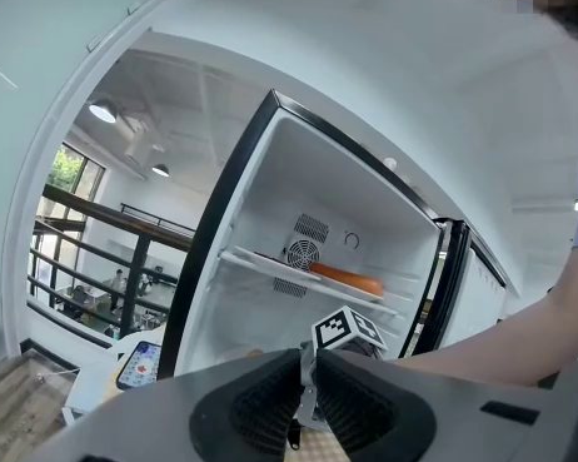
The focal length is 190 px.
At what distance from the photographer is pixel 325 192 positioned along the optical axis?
1.224ft

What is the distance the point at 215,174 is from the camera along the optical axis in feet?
15.69

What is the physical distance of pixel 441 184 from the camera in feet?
4.77

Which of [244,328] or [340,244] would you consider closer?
[244,328]

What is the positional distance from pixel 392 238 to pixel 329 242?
159mm

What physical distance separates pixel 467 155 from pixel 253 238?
267.7cm

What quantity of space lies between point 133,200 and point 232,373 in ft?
18.97

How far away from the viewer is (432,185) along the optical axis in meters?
1.48

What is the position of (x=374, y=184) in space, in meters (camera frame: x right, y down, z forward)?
(0.138, -0.078, 0.289)

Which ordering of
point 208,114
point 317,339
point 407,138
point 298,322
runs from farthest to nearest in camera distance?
point 208,114, point 407,138, point 298,322, point 317,339

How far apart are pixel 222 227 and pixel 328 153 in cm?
17.7

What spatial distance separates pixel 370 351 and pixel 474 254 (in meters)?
0.32

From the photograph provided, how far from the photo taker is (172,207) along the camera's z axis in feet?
14.91

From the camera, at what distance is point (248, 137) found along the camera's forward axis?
22.0cm

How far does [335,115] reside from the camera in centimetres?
125.1

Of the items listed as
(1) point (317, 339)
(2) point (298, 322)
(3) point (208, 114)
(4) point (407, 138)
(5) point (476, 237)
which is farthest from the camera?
(3) point (208, 114)

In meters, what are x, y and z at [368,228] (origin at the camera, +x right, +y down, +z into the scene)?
(0.206, -0.009, 0.467)

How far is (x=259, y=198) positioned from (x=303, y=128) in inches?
8.31

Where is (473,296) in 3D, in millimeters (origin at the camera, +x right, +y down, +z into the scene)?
(417, 136, 298)

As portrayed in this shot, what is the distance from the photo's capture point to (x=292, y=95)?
1205 millimetres

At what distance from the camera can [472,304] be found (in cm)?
29.6

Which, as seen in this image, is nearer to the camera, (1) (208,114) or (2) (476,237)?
(2) (476,237)

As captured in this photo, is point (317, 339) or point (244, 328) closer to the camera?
point (317, 339)
